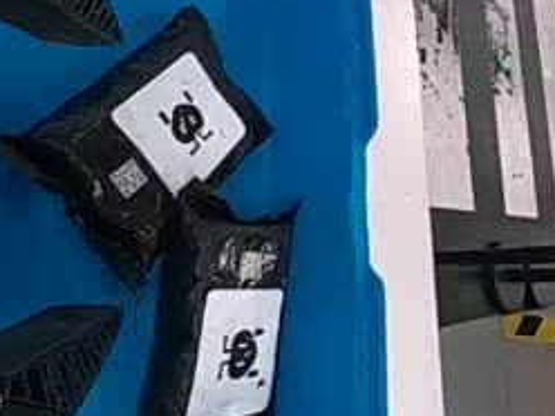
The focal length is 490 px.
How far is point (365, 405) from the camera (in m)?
0.255
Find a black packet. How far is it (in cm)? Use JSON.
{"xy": [162, 126], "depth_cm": 23.9}
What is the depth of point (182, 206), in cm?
23.6
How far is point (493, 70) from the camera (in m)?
2.537
